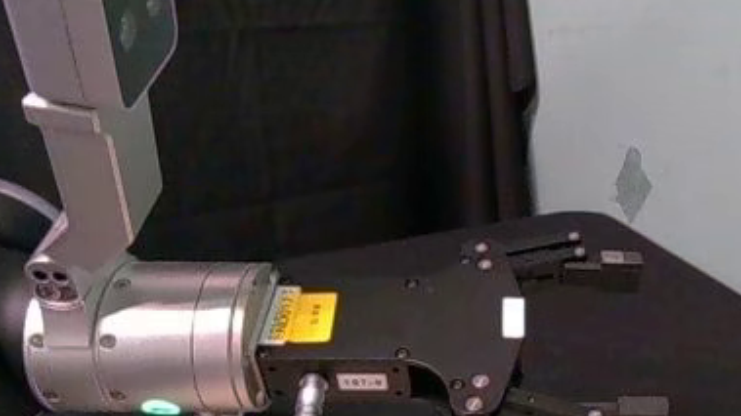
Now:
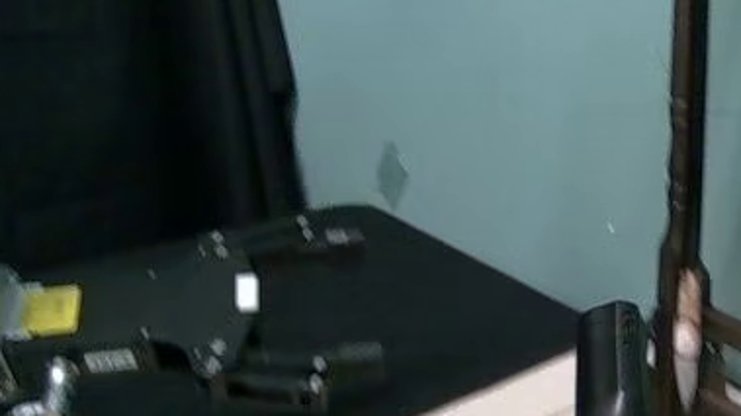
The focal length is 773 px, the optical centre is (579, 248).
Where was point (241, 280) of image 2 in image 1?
[508, 304]
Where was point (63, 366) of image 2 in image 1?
[315, 384]
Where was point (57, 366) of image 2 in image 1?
[310, 384]
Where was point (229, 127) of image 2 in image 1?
[470, 126]
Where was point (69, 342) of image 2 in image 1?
[322, 356]
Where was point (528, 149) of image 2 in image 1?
out of view
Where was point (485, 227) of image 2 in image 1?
[738, 251]
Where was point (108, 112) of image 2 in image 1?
[362, 106]
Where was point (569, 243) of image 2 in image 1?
out of view
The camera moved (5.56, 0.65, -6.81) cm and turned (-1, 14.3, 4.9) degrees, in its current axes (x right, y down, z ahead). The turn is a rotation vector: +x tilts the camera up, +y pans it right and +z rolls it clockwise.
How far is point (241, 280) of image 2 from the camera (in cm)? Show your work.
Same point in image 1: (508, 304)
Lens distortion: small
Corrected for the turn = (508, 304) rotated by (1, -14.3, -4.9) degrees = (310, 308)
Disparity in x = 310 - 241 = 69 px
Pixels from centre = 310 - 579 = -269 px
Depth = (focal length × move right - pixels from centre × move ahead) / disparity = (773 × 5.56 - (-269) × (-6.81)) / 69 = (4297.88 - 1831.89) / 69 = 2465.99 / 69 = 35.7 cm
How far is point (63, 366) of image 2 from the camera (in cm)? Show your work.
Same point in image 1: (315, 384)
Lens distortion: small
Corrected for the turn = (315, 384) rotated by (1, -14.3, -4.9) degrees = (90, 420)
Disparity in y = 420 - 366 = 54 px
Pixels from centre = 420 - 248 = 172 px
Depth = (focal length × move down - pixels from centre × move ahead) / disparity = (773 × 0.65 - 172 × (-6.81)) / 54 = (502.45 - (-1171.32)) / 54 = 1673.77 / 54 = 31.0 cm
